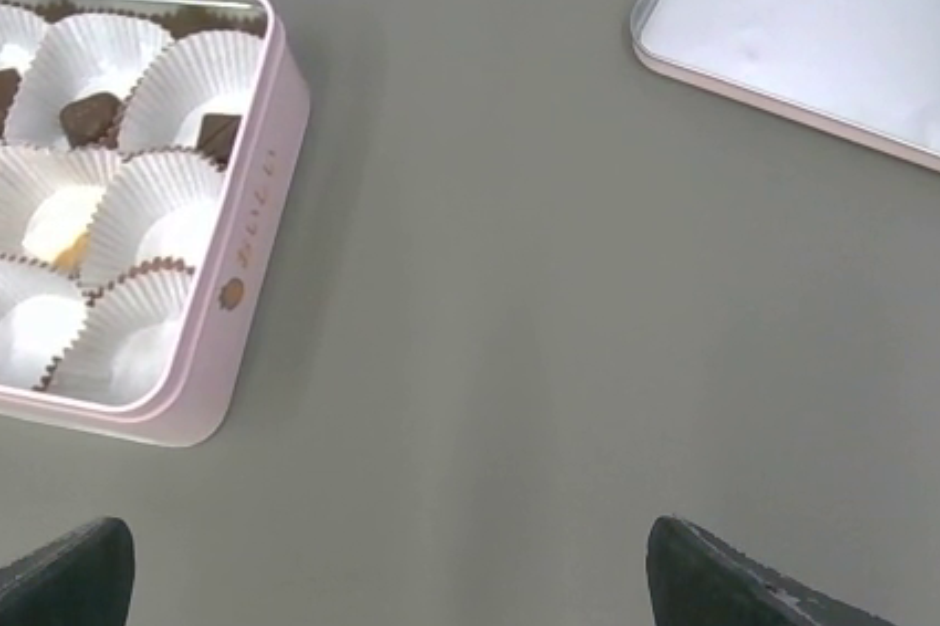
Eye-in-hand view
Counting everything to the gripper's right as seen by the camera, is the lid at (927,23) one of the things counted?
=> yes
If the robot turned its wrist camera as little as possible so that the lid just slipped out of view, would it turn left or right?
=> left
